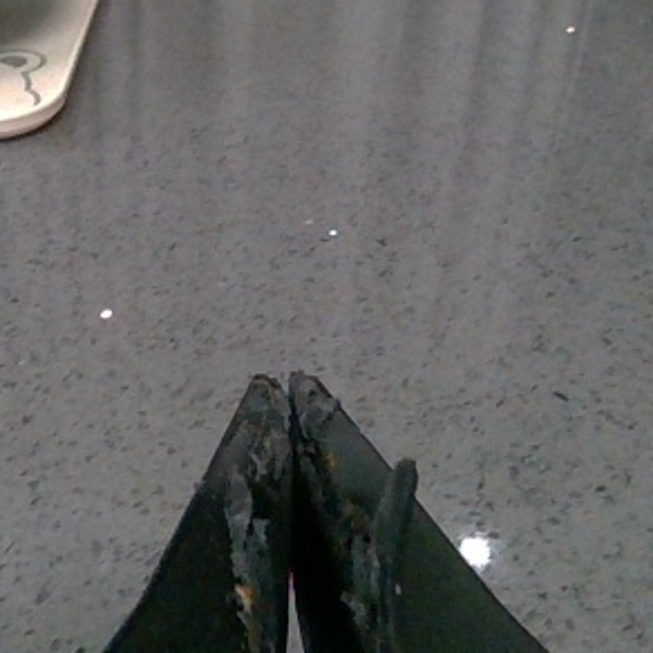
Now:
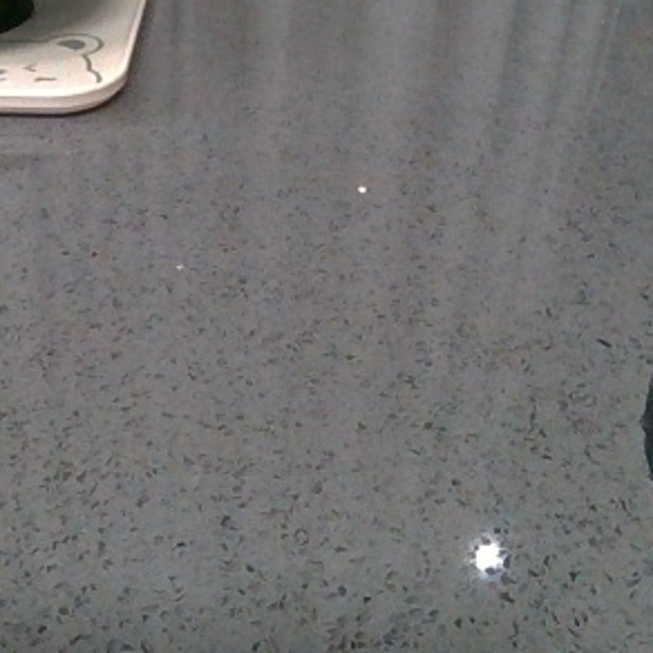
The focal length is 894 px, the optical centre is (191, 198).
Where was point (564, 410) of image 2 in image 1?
[515, 477]
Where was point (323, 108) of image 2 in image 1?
[273, 129]
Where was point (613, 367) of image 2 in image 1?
[570, 425]
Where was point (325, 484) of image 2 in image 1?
hidden
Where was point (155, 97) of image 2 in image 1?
[96, 119]
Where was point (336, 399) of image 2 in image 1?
hidden
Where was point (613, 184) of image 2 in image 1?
[577, 211]
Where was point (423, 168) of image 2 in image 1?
[376, 196]
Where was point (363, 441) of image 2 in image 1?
hidden
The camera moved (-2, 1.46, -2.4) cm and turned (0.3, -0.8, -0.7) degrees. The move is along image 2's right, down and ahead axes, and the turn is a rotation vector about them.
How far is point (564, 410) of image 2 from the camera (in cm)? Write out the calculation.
Match in image 1: (515, 477)
Lens distortion: small
With the camera's turn undone = (515, 477) rotated by (-0.3, 0.8, 0.7) degrees = (526, 488)
Parallax in y = 488 - 410 = 78 px
Pixels from centre = 488 - 198 = 290 px
Depth = (focal length * move down - pixels from centre * move ahead) / parallax = (894 * 1.46 - 290 * (-2.4)) / 78 = (1305.24 - (-696)) / 78 = 2001.24 / 78 = 25.7 cm
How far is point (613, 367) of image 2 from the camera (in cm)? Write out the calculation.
Match in image 1: (570, 425)
Lens distortion: small
With the camera's turn undone = (570, 425) rotated by (-0.3, 0.8, 0.7) degrees = (582, 436)
Parallax in y = 436 - 367 = 69 px
Pixels from centre = 436 - 198 = 238 px
Depth = (focal length * move down - pixels from centre * move ahead) / parallax = (894 * 1.46 - 238 * (-2.4)) / 69 = (1305.24 - (-571.2)) / 69 = 1876.44 / 69 = 27.2 cm
